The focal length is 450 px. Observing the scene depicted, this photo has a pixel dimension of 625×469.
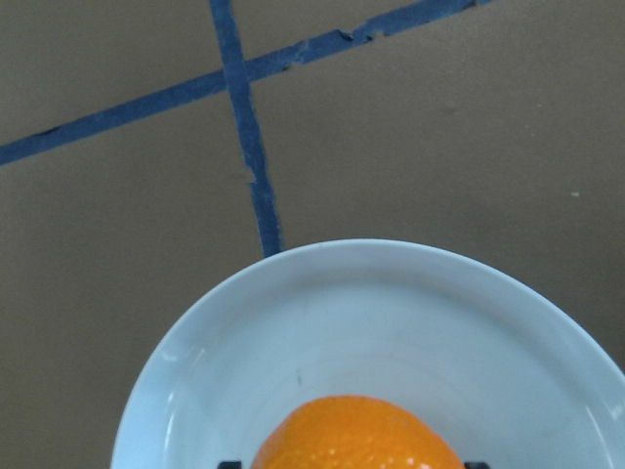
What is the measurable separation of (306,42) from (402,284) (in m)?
0.108

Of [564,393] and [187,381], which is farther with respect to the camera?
[187,381]

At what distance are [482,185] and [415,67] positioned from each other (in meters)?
0.054

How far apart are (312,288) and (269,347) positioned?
29 millimetres

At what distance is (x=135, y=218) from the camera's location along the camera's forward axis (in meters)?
0.199

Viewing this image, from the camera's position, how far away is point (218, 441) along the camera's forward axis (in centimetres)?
17.6

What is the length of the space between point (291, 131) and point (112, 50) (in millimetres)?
97

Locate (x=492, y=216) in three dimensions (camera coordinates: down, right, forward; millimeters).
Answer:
(-6, 67, 168)

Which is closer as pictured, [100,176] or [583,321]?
[583,321]

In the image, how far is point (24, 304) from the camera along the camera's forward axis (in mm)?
208

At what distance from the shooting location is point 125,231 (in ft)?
0.656

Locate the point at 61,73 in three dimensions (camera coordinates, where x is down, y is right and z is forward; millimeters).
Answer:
(-76, -121, 215)

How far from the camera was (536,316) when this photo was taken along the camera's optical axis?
0.148 m

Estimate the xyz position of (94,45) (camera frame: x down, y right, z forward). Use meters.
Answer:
(-0.089, -0.104, 0.213)

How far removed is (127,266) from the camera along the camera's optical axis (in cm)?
19.8

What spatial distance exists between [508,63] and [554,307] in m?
0.093

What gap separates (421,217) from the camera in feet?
0.570

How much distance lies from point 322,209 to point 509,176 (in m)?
0.071

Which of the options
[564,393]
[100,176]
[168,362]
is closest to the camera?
[564,393]

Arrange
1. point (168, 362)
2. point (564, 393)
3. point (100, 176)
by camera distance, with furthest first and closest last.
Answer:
1. point (100, 176)
2. point (168, 362)
3. point (564, 393)

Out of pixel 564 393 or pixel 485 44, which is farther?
pixel 485 44

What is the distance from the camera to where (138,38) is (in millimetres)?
208

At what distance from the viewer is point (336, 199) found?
0.181 metres
